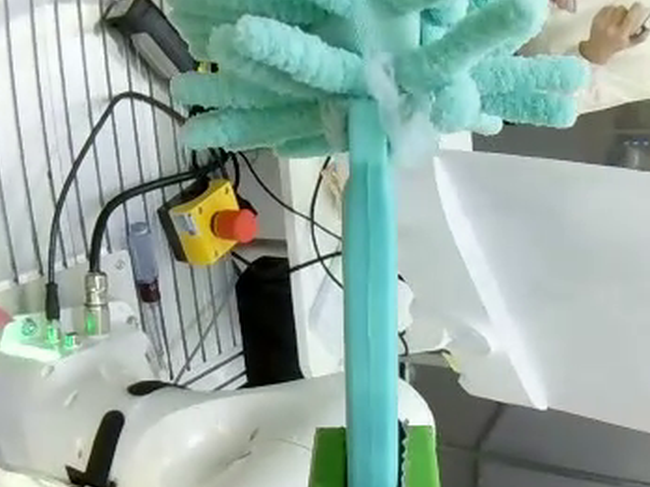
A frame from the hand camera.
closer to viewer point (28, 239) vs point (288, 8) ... Point (288, 8).
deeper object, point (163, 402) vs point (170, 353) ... Point (170, 353).
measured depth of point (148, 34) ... 69.3 centimeters.
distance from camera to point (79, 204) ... 66.3 centimeters.
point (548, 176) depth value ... 55.6 centimeters.
